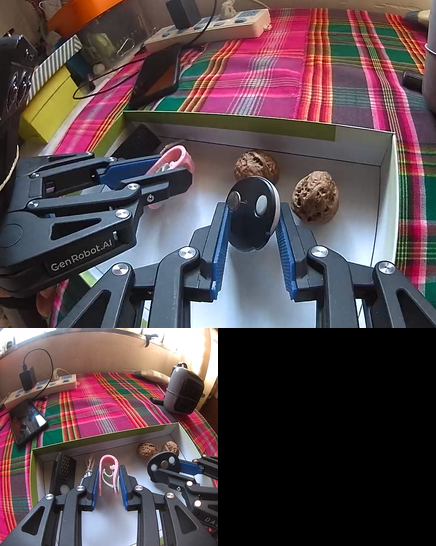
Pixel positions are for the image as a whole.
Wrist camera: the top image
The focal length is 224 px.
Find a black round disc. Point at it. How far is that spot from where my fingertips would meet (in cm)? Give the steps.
Where the fingertips would meet: pixel (252, 214), depth ≈ 12.9 cm
Black round disc: pixel (252, 218), depth ≈ 10.8 cm
Ahead = object depth - fingertip depth = 10.8 - 12.9 = -2.1 cm
Right of the fingertips ≈ 0.0 cm
Down from the fingertips ≈ -0.4 cm
Distance = sqrt(ahead^2 + right^2 + down^2) = sqrt((-2.1)^2 + 0.0^2 + (-0.4)^2) = 2.1 cm
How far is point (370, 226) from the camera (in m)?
0.12
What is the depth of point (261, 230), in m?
0.10
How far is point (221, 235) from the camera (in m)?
0.09
